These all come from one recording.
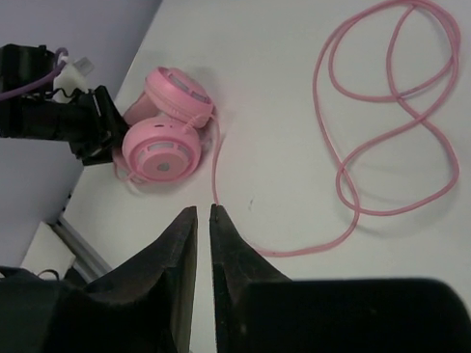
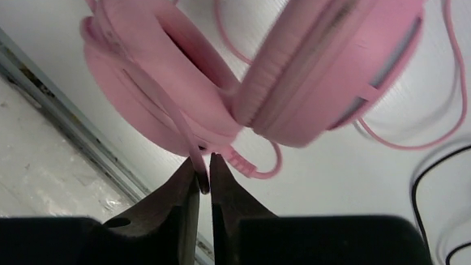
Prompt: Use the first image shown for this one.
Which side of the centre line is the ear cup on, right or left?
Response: Left.

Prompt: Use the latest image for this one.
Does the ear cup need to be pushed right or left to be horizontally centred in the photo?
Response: Right.

